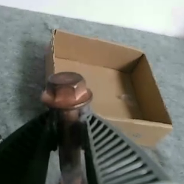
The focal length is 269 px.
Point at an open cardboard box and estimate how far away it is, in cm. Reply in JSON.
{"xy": [107, 86], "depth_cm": 42.2}
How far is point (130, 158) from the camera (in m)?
0.088
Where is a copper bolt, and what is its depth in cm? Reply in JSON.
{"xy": [66, 92], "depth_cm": 10.1}
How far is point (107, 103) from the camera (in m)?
0.396
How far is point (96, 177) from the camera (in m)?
0.084
